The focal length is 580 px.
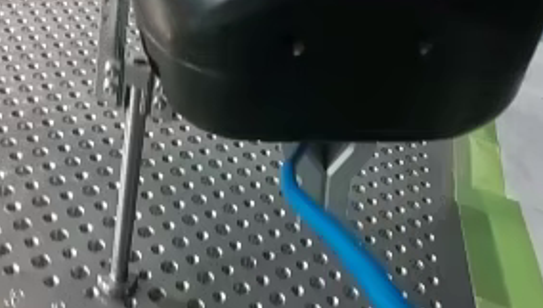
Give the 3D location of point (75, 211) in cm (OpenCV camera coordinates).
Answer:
(-11.0, 3.2, 32.6)

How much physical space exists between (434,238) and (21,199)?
0.831 feet

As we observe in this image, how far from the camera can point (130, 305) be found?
282 millimetres

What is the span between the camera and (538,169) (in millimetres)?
498

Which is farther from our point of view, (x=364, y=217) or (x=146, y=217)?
(x=364, y=217)

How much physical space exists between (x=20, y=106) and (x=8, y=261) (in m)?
0.138

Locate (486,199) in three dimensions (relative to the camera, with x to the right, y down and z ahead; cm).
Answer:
(16.0, 3.4, 43.2)

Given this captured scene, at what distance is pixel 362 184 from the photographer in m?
0.409

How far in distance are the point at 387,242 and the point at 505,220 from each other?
0.357ft

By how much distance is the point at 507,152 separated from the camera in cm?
50.7

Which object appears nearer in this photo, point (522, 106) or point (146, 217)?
point (146, 217)

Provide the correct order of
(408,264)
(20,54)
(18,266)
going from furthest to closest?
(20,54)
(408,264)
(18,266)

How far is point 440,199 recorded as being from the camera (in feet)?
1.368

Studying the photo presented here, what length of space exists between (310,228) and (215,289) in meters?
0.082

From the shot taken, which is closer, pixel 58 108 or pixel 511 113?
pixel 58 108

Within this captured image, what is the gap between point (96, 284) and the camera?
286 mm

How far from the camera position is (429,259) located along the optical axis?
0.366 m

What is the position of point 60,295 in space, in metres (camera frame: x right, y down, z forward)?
(-0.101, 0.068, 0.275)

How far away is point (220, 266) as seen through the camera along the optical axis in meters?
0.314

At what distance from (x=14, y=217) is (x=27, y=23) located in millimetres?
230

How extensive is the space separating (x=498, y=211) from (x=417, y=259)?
0.331ft

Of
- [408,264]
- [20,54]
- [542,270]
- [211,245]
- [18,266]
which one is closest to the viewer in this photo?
[18,266]

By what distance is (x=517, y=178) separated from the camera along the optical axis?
1.551ft
